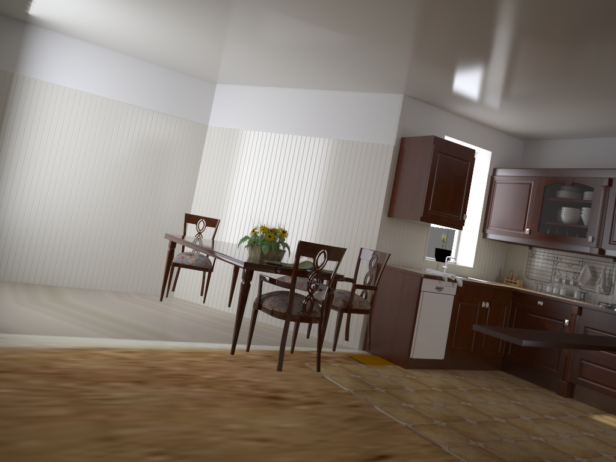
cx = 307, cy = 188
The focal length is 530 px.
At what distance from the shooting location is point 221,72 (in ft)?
18.3

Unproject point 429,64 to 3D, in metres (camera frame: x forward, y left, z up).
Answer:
(4.15, -0.95, 0.97)

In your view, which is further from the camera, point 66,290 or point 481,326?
point 66,290

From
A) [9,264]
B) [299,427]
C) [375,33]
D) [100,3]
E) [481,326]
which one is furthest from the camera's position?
[9,264]

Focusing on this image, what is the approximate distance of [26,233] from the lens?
5.12 metres

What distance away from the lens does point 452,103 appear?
16.7 ft

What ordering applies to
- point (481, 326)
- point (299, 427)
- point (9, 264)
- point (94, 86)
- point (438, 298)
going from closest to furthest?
point (481, 326), point (299, 427), point (438, 298), point (9, 264), point (94, 86)

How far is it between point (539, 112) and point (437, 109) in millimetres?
964

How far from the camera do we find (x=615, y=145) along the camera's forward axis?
5.21m

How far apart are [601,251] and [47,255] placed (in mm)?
5167

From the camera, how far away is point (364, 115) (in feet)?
17.3

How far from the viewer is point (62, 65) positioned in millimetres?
5246

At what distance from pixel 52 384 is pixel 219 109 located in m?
3.82

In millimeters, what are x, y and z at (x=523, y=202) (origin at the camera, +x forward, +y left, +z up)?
(5420, -2192, -142)

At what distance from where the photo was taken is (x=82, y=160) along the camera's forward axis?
5.36 m

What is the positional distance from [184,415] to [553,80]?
3422 millimetres

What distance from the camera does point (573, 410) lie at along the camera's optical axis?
4141mm

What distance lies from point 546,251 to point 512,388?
1.70 metres

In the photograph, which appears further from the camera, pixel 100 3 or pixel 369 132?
pixel 369 132

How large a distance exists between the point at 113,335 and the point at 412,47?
302 cm

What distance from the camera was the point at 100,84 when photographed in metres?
5.44

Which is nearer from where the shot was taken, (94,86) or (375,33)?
(375,33)

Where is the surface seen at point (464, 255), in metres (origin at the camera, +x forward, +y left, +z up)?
(5.84, -1.72, -0.74)
